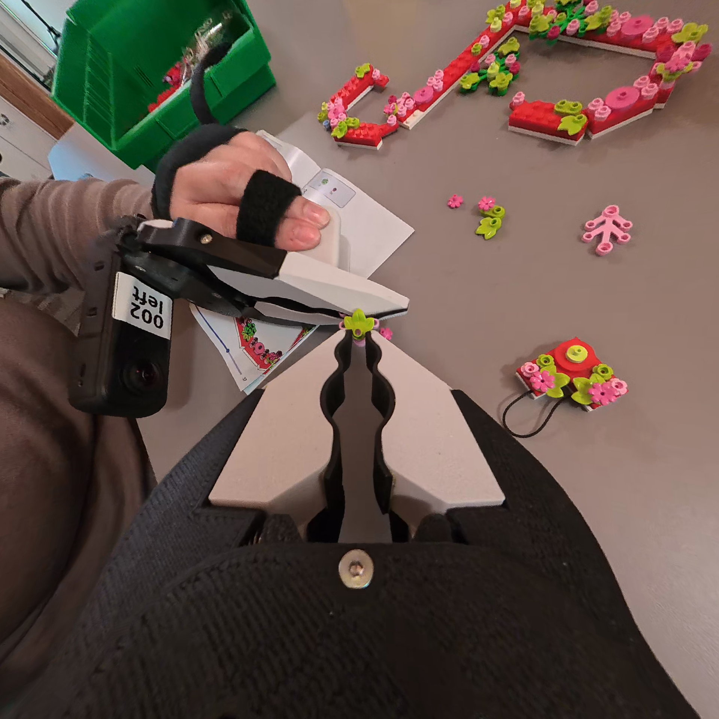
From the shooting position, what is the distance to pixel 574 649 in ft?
0.137

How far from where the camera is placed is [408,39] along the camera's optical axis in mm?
292

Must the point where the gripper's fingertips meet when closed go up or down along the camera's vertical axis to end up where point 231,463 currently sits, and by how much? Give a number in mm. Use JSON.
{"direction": "down", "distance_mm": 39}

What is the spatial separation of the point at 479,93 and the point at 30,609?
50.6cm

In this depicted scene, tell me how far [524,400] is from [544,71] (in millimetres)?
247

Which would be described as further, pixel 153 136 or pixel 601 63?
pixel 153 136

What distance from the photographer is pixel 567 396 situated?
5.78 inches

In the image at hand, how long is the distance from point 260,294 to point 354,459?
0.108m

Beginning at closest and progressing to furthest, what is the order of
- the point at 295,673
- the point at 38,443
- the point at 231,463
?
the point at 295,673 < the point at 231,463 < the point at 38,443

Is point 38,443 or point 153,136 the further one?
point 153,136

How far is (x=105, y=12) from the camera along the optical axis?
426mm

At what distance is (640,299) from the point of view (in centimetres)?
15.3

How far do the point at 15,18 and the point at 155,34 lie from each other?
5.818 m

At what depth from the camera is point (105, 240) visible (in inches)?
7.13

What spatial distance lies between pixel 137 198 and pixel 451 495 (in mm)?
318

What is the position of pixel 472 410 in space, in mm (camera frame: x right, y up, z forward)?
(33, -15, 87)

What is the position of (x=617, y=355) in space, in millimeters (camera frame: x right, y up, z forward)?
(127, 2, 149)

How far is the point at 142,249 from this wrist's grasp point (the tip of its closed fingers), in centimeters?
11.9

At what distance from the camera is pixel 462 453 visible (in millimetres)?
75

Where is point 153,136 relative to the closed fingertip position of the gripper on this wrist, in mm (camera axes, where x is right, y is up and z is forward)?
(-227, 234, 181)

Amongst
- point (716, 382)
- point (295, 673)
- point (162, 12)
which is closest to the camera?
point (295, 673)

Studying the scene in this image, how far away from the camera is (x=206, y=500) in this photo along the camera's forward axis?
65 mm

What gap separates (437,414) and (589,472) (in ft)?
0.344

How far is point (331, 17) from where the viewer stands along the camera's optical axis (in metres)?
0.359

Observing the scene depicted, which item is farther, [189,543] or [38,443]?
[38,443]

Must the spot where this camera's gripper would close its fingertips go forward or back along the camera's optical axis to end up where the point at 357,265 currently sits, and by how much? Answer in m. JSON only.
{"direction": "forward", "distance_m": 0.072}

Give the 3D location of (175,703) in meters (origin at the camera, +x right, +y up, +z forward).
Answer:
(-0.023, -0.043, 0.038)
